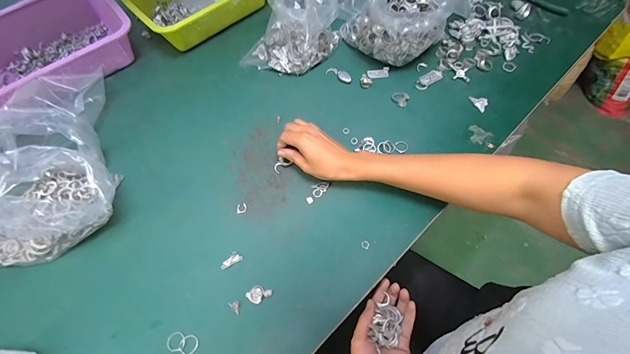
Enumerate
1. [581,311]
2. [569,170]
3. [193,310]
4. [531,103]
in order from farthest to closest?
1. [531,103]
2. [193,310]
3. [569,170]
4. [581,311]

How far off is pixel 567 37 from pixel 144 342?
84.0cm

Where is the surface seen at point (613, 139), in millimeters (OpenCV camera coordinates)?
(1285, -164, 1359)

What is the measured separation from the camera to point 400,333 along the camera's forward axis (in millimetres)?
402

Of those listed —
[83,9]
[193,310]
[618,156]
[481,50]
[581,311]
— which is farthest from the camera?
[618,156]

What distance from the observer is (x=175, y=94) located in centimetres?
57.5

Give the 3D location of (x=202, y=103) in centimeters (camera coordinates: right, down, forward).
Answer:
(-20.2, -13.2, 56.5)

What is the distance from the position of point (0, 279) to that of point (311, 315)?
1.385 ft

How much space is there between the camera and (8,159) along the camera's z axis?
38.8cm

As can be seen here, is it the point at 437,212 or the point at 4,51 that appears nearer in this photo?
the point at 437,212

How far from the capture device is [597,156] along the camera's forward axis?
4.398 feet

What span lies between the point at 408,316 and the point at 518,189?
20.3cm

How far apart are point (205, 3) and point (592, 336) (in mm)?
775

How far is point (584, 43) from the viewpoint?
1.867ft

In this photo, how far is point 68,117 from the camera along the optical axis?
0.451 m

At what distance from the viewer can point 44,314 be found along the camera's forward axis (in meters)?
0.401

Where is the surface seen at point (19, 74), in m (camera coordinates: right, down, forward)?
(-0.570, -0.198, 0.608)

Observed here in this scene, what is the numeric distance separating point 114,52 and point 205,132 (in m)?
0.252

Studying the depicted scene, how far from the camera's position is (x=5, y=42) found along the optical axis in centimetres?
60.2

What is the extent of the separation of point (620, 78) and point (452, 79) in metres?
1.311

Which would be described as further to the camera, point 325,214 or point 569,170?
point 325,214

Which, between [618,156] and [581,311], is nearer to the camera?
[581,311]

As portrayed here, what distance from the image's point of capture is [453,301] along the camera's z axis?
1.834 ft
